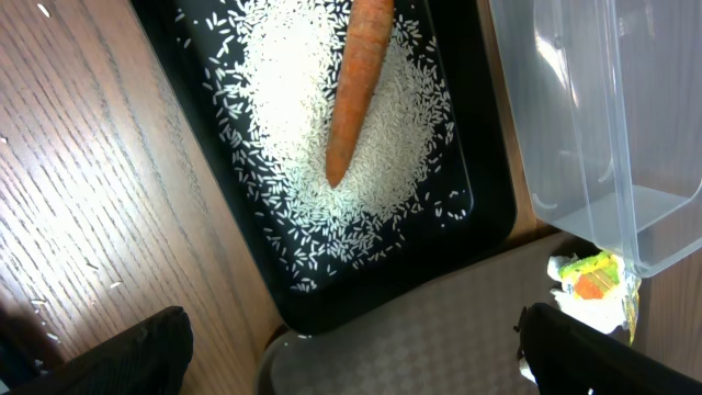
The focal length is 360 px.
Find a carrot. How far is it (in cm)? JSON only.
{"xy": [369, 29], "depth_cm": 21.5}
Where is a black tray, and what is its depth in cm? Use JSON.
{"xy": [446, 245], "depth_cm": 29.5}
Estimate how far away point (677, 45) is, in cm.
27.3
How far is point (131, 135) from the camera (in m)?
0.218
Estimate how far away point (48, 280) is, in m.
0.224
